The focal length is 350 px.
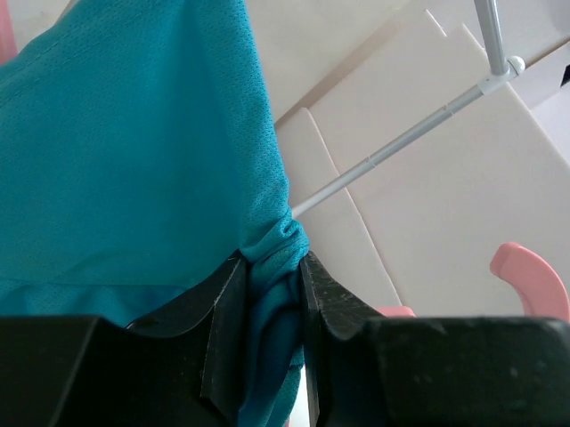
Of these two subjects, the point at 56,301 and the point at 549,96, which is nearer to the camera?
the point at 56,301

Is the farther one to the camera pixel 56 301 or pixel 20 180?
pixel 56 301

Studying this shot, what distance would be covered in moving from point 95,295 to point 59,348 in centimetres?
16.4

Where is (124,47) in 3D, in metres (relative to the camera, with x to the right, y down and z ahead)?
(-0.060, -0.063, 0.127)

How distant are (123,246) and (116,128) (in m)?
0.058

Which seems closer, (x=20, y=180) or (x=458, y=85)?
(x=20, y=180)

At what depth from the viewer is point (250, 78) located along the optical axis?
0.122 metres

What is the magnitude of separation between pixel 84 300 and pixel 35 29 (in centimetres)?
46.2

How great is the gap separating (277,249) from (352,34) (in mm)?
730

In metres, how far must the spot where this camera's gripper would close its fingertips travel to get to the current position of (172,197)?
0.054

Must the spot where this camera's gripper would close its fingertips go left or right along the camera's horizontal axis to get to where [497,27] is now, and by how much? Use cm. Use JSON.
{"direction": "right", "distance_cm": 25.5}

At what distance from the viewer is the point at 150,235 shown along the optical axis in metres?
0.168

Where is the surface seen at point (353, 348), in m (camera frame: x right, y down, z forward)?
(0.008, 0.017, 0.045)

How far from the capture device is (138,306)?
177 millimetres

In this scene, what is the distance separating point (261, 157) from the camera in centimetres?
12.7

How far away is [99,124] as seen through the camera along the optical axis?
14.0 centimetres

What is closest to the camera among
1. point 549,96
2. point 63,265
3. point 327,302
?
point 327,302

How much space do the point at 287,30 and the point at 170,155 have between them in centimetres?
58.8

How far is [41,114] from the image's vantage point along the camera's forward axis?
0.439 ft

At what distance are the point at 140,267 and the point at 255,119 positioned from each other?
0.100 m

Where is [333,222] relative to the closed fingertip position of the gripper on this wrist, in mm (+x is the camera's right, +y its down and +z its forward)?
(114, -6, 672)

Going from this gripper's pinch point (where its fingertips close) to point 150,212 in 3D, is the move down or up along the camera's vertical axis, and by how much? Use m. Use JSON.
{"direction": "up", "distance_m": 0.019}

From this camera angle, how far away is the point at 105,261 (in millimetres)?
172

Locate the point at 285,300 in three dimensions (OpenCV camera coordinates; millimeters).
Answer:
(-1, 30, 128)

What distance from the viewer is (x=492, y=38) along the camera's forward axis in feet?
1.404

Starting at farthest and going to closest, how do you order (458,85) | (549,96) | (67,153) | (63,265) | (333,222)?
(549,96)
(333,222)
(458,85)
(63,265)
(67,153)

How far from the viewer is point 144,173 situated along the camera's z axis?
0.503 ft
